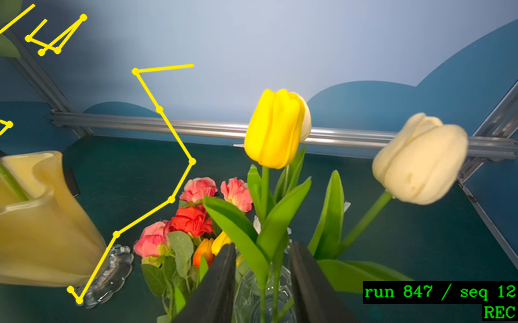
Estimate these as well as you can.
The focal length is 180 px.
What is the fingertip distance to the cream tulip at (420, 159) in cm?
about 9.4 centimetres

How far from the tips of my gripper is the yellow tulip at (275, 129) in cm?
about 7.0 centimetres

